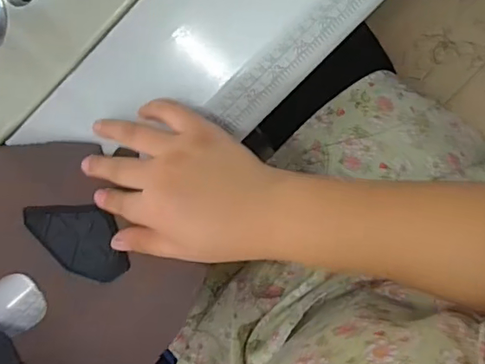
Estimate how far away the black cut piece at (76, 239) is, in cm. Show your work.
Endpoints: (40, 205), (111, 281)
Physical span ~ 7.8 cm
Span in pixels = sqrt((111 - 40)**2 + (281 - 205)**2) = 104 px
Focal length ~ 510 px
Distance = focal length * physical span / span in pixels = 510 * 7.8 / 104 = 38.2 cm
